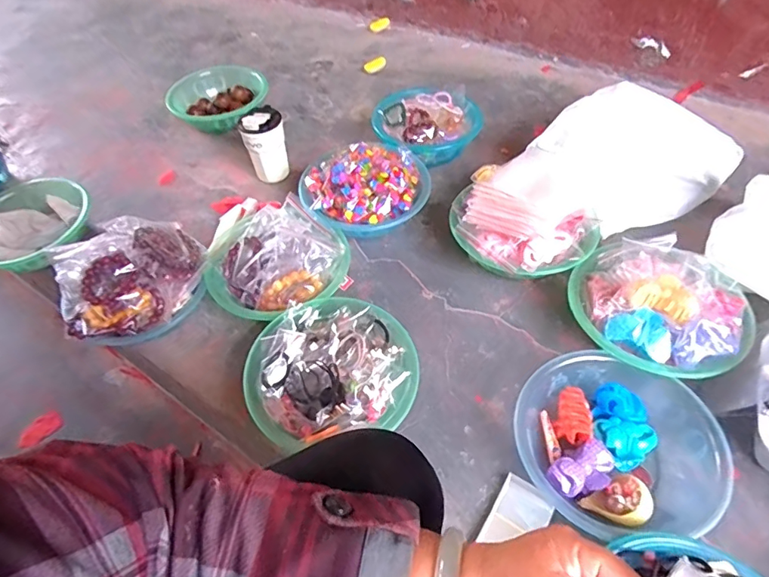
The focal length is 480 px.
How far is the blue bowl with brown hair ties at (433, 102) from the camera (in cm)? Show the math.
Edge pixels: (371, 125), (483, 125)
True size ≈ 24.3 cm
Size in pixels = 483 - 371 = 112 px
Depth = focal length * true size / size in pixels = 480 * 24.3 / 112 = 104.1 cm
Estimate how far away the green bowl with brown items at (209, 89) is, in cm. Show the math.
Edge pixels: (164, 96), (266, 96)
True size ≈ 24.4 cm
Size in pixels = 266 - 164 = 102 px
Depth = focal length * true size / size in pixels = 480 * 24.4 / 102 = 114.8 cm
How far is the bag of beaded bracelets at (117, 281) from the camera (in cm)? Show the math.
Edge pixels: (48, 253), (205, 253)
True size ≈ 25.2 cm
Size in pixels = 205 - 48 = 157 px
Depth = focal length * true size / size in pixels = 480 * 25.2 / 157 = 77.0 cm
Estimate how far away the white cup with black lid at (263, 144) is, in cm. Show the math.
Edge pixels: (258, 107), (269, 183)
True size ≈ 16.1 cm
Size in pixels = sqrt((269 - 258)^2 + (183 - 107)^2) = 77 px
Depth = focal length * true size / size in pixels = 480 * 16.1 / 77 = 100.4 cm
